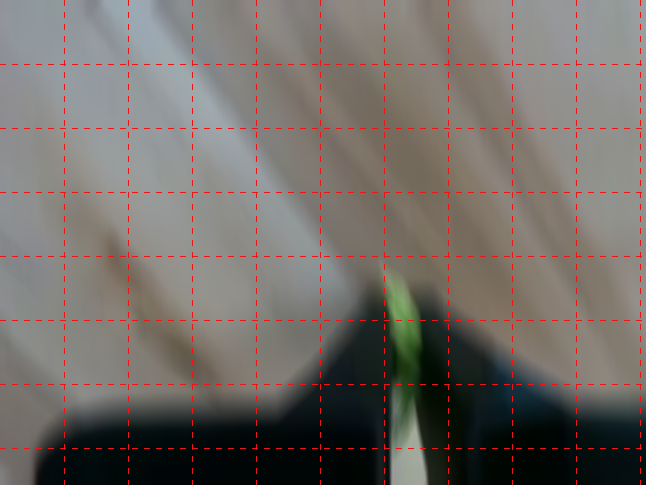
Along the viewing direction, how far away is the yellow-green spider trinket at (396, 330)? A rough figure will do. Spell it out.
nine centimetres
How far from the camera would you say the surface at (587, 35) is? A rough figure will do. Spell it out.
eight centimetres
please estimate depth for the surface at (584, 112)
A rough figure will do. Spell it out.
nine centimetres
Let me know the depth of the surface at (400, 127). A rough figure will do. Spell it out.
nine centimetres
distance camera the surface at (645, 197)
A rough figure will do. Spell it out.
nine centimetres
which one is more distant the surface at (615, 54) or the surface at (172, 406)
the surface at (172, 406)
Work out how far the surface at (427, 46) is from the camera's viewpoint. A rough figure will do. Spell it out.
nine centimetres
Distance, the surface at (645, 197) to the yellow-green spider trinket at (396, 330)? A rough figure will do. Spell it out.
six centimetres
